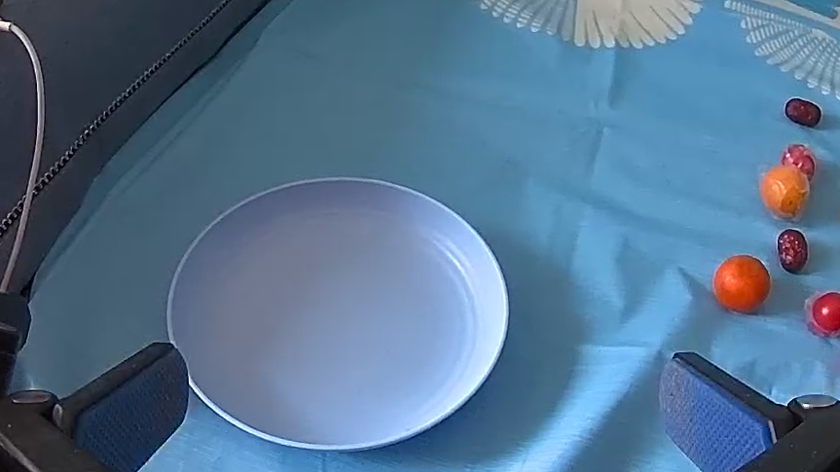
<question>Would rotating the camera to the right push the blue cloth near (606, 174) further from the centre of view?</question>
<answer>no</answer>
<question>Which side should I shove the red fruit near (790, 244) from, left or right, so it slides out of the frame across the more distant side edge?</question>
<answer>right</answer>
